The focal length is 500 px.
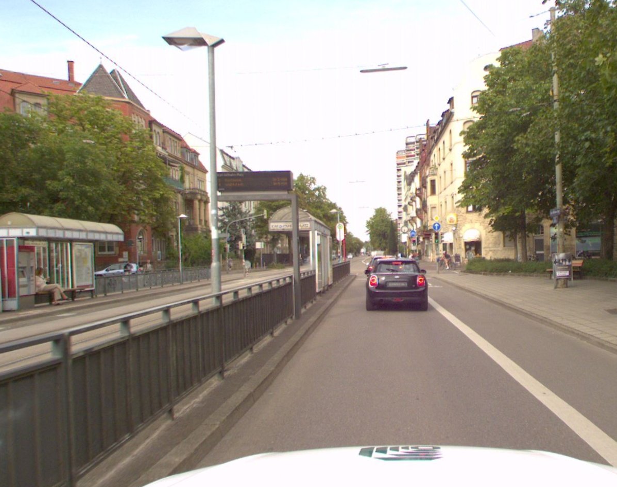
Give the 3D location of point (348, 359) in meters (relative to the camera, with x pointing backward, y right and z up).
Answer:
(-7.24, 0.62, -1.67)

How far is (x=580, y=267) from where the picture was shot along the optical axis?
20226mm

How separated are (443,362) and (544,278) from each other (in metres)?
17.5

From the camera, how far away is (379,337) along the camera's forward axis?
910cm

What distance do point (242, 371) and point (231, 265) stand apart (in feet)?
178

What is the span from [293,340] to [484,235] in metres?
41.6

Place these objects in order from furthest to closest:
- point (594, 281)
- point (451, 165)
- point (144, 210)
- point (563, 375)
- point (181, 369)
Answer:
point (451, 165), point (144, 210), point (594, 281), point (563, 375), point (181, 369)

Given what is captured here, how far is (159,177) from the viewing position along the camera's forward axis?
151ft

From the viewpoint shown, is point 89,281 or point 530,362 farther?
point 89,281

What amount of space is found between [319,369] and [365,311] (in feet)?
21.9

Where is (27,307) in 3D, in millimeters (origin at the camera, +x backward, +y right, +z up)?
(-17558, -8658, -2035)

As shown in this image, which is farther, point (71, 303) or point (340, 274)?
point (340, 274)

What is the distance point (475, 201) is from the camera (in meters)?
28.7

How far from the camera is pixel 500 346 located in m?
7.80

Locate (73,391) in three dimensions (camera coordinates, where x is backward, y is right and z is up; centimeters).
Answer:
(-311, -130, -84)

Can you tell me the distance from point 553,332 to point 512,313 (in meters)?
3.05

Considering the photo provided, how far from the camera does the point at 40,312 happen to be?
51.4 ft

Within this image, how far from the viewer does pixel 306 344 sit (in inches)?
333

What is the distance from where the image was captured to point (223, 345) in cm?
592

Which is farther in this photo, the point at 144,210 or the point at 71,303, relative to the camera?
the point at 144,210

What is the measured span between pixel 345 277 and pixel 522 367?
2295 centimetres

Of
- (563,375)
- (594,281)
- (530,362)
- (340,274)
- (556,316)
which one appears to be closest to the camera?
(563,375)

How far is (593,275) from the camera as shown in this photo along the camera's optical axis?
19.1m
